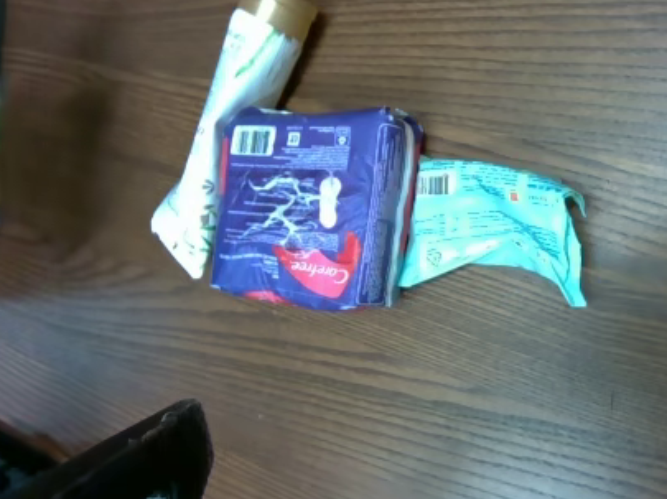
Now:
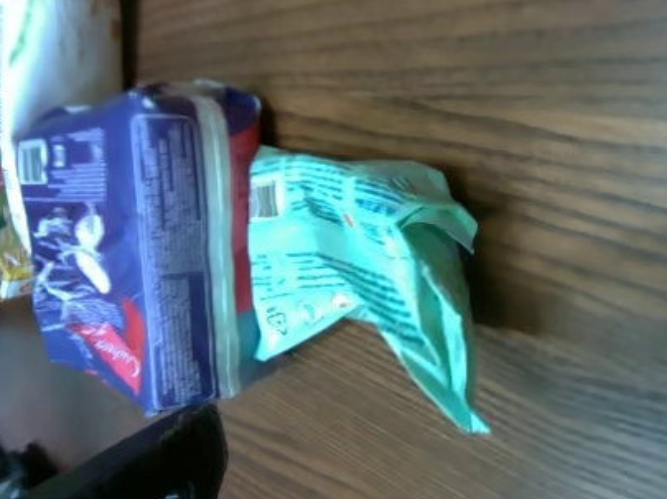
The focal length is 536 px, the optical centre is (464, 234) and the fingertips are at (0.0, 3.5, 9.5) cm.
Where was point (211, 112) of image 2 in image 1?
[409, 129]
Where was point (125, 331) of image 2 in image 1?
[339, 253]
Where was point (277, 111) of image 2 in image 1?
[430, 135]
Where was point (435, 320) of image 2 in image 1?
[567, 245]
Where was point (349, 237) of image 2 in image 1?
[513, 206]
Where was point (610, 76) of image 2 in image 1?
[648, 146]
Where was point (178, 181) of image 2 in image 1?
[395, 165]
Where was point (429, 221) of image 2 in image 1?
[573, 197]
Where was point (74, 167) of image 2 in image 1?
[313, 147]
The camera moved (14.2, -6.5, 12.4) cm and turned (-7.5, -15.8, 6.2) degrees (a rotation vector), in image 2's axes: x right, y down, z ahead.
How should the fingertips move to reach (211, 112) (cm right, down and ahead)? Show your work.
Same point in image 1: (409, 129)
Lens distortion: small
With the camera's turn undone = (409, 129) rotated by (7.5, 15.8, -6.2) degrees = (543, 51)
Shift in x = 543 - 211 = 332 px
Pixels from centre = 543 - 464 = 79 px
Depth = (focal length × move right - pixels from centre × move ahead) / shift = (536 × 14.2 - 79 × 12.4) / 332 = (7611.2 - 979.6) / 332 = 6631.6 / 332 = 20.0 cm
Right of the camera = (x - centre x) × depth / focal length = (211 - 464) × 20.0 / 536 = -9.4 cm
Down from the camera = (y - centre y) × depth / focal length = (112 - 234) × 20.0 / 536 = -4.6 cm
Offset = (right, down, depth) - fingertips = (-9.4, -4.6, 20.0) - (0.0, 3.5, 9.5) = (-9.4, -8.1, 10.5) cm
Between the fingers? no
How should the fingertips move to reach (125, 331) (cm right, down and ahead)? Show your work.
Same point in image 1: (339, 253)
Lens distortion: small
With the camera's turn undone = (339, 253) rotated by (7.5, 15.8, -6.2) degrees = (488, 188)
Shift in x = 488 - 125 = 363 px
Pixels from centre = 488 - 464 = 24 px
Depth = (focal length × move right - pixels from centre × move ahead) / shift = (536 × 14.2 - 24 × 12.4) / 363 = (7611.2 - 297.6) / 363 = 7313.6 / 363 = 20.1 cm
Right of the camera = (x - centre x) × depth / focal length = (125 - 464) × 20.1 / 536 = -12.7 cm
Down from the camera = (y - centre y) × depth / focal length = (331 - 234) × 20.1 / 536 = 3.6 cm
Offset = (right, down, depth) - fingertips = (-12.7, 3.6, 20.1) - (0.0, 3.5, 9.5) = (-12.7, 0.1, 10.6) cm
Between the fingers? no
